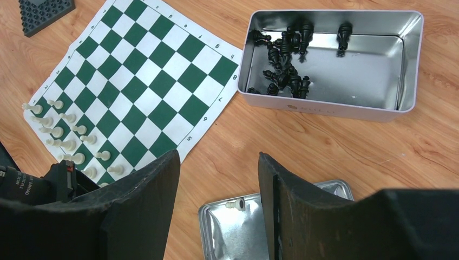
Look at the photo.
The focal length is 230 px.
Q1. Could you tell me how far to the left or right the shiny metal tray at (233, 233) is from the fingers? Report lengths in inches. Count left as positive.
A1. -0.6

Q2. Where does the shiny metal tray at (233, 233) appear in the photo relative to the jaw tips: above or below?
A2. Below

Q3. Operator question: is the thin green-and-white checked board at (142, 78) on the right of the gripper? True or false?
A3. False

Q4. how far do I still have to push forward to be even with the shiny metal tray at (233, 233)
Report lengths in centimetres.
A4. 0.6

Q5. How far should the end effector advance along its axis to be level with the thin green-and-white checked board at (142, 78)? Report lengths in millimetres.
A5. 232

